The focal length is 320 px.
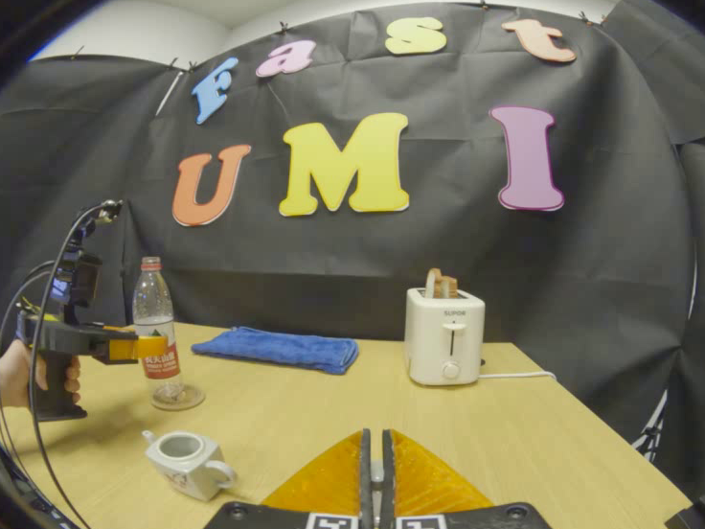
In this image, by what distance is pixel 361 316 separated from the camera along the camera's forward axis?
2.349 ft

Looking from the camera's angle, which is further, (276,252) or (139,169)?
(139,169)

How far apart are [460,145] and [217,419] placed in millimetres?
750

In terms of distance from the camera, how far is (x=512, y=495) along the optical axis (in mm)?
165

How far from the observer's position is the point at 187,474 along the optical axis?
0.156 m

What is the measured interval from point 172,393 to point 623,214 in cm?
94.0

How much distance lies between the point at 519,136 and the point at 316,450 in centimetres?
74.6

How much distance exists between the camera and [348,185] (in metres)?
0.731

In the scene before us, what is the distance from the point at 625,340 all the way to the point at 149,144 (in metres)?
1.692

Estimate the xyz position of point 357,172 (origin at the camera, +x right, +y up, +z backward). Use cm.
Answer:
(0.9, 25.6, -72.3)

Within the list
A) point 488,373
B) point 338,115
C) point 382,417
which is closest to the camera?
point 382,417

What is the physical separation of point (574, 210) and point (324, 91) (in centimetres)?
75.3

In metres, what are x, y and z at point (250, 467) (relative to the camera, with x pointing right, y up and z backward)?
(-0.112, -0.228, -0.235)

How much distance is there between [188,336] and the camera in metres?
0.703

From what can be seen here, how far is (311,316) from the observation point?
0.746m

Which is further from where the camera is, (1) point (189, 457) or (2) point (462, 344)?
(2) point (462, 344)

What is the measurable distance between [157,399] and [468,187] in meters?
0.732

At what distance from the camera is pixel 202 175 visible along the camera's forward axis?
2.874 ft

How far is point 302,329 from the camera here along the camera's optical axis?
2.477 ft

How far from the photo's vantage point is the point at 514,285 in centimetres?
61.4

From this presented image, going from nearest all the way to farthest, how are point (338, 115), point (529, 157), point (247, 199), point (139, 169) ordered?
point (529, 157), point (338, 115), point (247, 199), point (139, 169)

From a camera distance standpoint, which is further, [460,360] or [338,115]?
[338,115]

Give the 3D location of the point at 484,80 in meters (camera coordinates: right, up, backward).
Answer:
(0.317, 0.559, -0.604)
